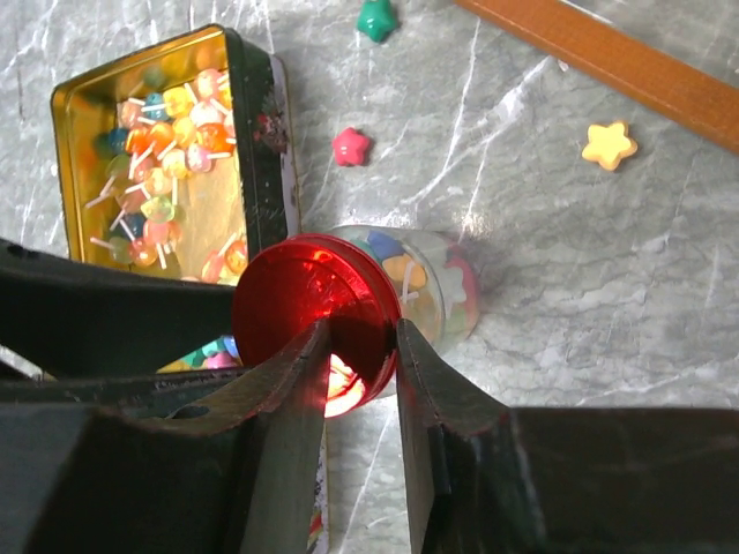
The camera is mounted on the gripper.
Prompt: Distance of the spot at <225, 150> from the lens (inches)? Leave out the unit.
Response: 12.6

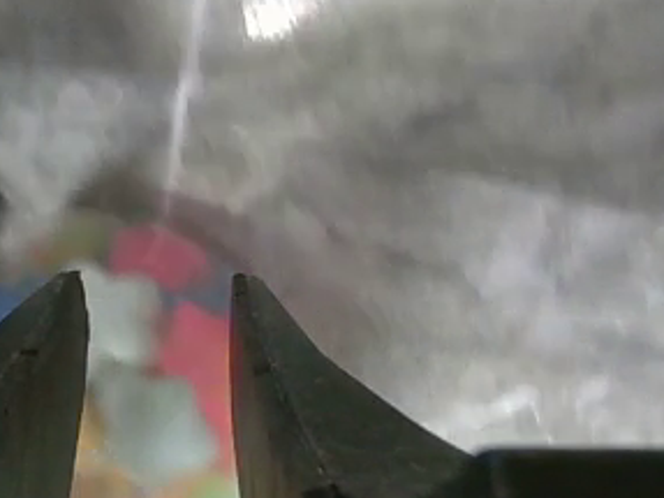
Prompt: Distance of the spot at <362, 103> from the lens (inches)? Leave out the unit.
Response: 6.5

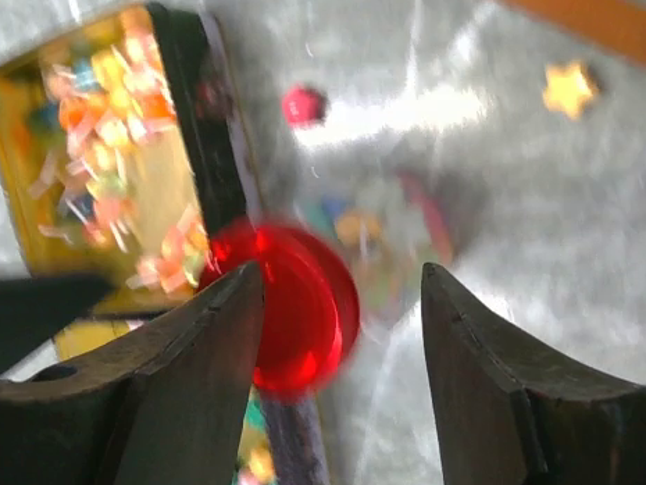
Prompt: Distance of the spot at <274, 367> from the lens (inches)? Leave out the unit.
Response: 7.8

